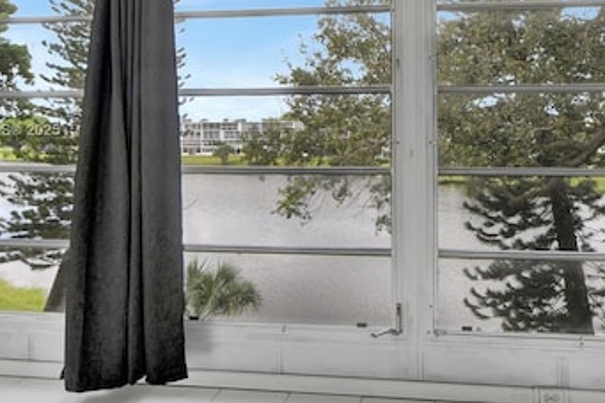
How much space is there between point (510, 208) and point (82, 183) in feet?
6.57

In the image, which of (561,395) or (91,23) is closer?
(561,395)

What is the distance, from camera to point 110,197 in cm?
267

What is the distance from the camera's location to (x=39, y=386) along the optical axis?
9.89 feet

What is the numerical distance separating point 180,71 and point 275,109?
1.79ft

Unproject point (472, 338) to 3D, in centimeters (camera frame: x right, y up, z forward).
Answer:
(81, -64, 246)

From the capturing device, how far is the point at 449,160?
243 cm

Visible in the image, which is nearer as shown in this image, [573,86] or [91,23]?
[573,86]

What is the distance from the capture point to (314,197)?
2.67 meters

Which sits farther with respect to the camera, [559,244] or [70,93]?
[70,93]

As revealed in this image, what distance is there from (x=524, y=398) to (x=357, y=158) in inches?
52.7

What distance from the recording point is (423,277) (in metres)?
2.50

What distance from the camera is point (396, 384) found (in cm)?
255

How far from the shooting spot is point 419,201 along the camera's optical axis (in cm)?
246

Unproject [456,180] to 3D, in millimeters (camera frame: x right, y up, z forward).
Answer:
(745, 101, 2439)

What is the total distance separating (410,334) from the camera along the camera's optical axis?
2545mm

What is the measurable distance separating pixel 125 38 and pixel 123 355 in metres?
1.48

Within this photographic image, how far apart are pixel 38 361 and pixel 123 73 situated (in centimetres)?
158

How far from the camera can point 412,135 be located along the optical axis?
7.97 feet

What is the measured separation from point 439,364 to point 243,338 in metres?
0.96

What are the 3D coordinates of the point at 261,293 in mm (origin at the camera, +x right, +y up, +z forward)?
(-180, -449, 2807)
